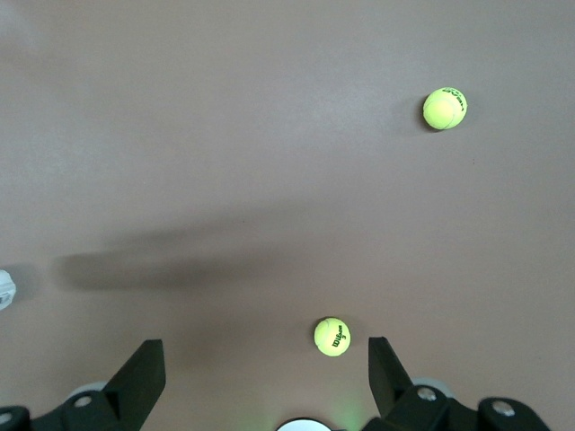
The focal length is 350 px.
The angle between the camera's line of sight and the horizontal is 79°.
